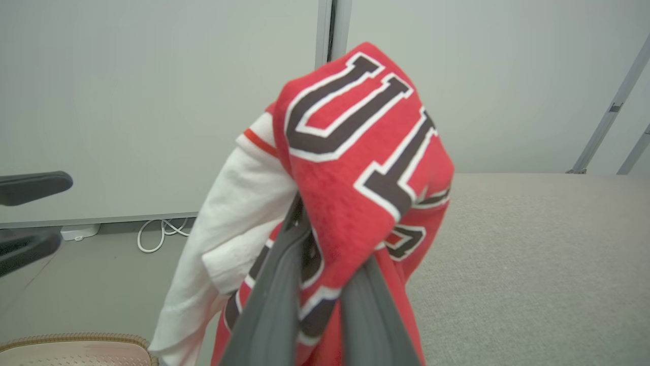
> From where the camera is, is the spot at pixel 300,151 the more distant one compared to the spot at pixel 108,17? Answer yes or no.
No
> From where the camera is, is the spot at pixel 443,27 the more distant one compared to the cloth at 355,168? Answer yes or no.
Yes
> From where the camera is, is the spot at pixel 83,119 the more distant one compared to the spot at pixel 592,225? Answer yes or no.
Yes
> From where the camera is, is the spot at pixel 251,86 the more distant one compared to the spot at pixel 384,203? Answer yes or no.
Yes
